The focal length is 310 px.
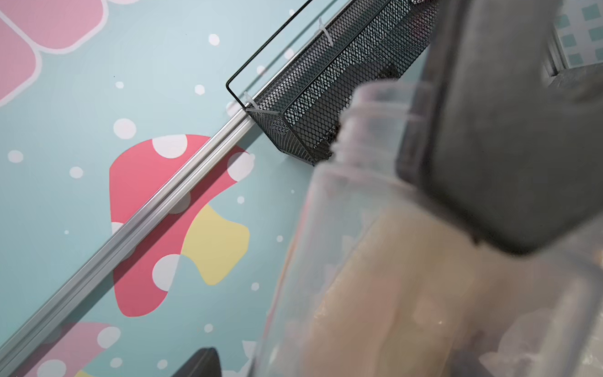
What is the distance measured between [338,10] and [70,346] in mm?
628

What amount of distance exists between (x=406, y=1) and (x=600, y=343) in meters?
0.575

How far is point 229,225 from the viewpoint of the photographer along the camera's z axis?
532 millimetres

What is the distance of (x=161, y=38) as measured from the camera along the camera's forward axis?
18.72 inches

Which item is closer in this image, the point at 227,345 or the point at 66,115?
the point at 66,115

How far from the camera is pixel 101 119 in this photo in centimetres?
46.3

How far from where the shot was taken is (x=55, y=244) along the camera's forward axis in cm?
46.0

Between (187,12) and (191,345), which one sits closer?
(187,12)

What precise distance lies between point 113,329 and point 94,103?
1.023ft

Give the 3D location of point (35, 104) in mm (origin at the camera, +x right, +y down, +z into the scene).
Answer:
(-342, -102, 439)

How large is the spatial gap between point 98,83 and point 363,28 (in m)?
0.409

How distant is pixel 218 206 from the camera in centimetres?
52.4

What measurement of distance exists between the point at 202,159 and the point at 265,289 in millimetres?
245

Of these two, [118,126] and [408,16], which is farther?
[408,16]

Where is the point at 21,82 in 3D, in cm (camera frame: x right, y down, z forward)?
(-35.4, -12.5, 43.2)

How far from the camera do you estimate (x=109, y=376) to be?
0.498m

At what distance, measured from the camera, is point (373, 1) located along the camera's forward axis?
529mm

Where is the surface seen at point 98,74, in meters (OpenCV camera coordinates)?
(-0.276, -0.146, 0.457)

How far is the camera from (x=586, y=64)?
2.230 feet

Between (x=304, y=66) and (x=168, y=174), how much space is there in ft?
0.869

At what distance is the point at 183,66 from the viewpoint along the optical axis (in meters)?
0.488
